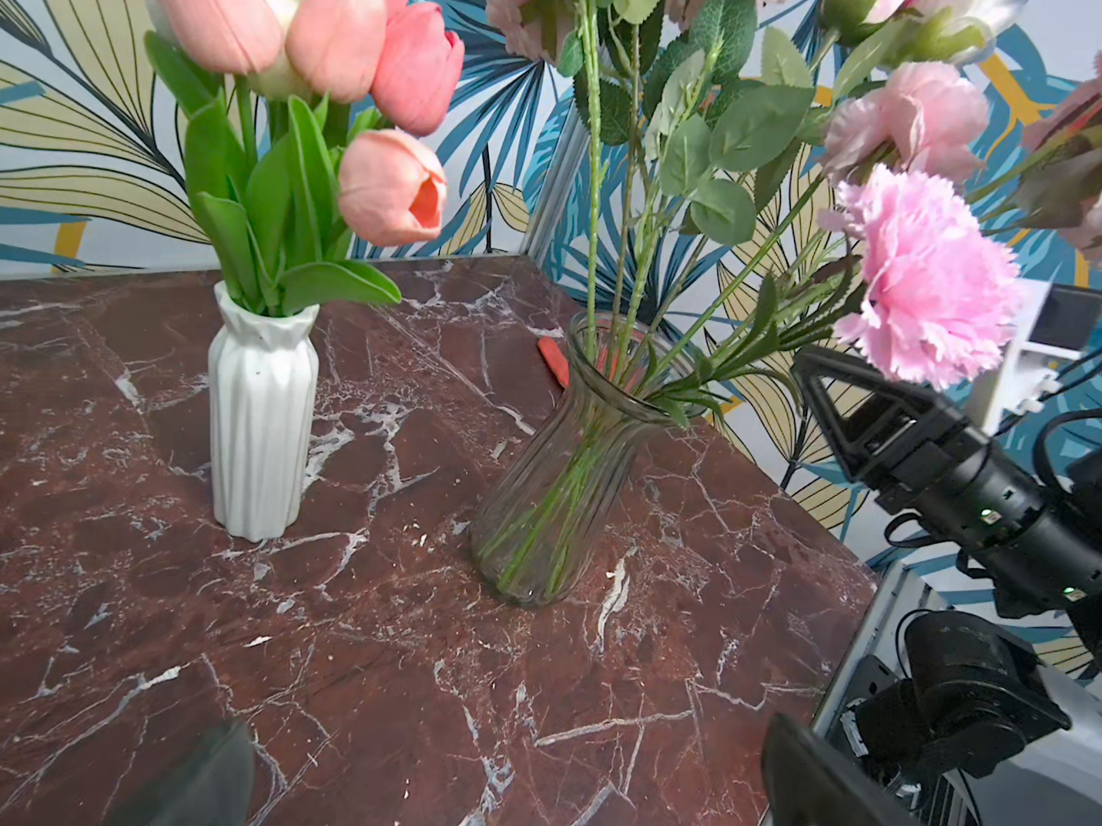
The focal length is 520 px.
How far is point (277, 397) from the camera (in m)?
0.30
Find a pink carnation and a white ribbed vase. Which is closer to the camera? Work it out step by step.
Pink carnation: pixel (929, 327), depth ≈ 15.7 cm
White ribbed vase: pixel (262, 353), depth ≈ 29.0 cm
Compare the depths: 15.7 < 29.0
Answer: pink carnation
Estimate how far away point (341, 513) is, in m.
0.43
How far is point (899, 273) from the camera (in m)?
0.16
